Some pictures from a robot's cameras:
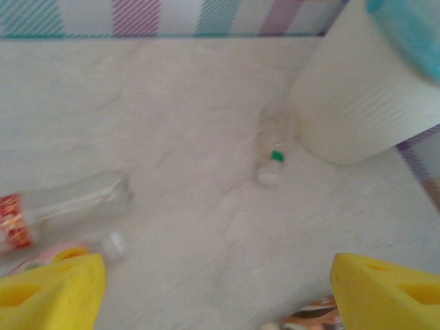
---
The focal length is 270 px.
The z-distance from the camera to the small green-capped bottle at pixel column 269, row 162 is 439mm.
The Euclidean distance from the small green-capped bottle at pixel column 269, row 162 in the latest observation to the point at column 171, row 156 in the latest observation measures 158mm.
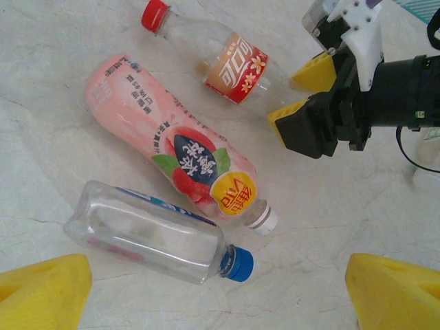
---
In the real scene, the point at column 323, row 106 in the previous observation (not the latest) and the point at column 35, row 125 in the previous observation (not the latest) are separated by 453mm, point to point.
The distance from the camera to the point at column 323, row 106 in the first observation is 457mm.
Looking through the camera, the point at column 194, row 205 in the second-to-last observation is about 413mm away.
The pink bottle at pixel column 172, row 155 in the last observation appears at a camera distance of 221mm.
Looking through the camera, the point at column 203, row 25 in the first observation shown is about 592mm away.
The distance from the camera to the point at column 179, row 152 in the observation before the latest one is 445mm.
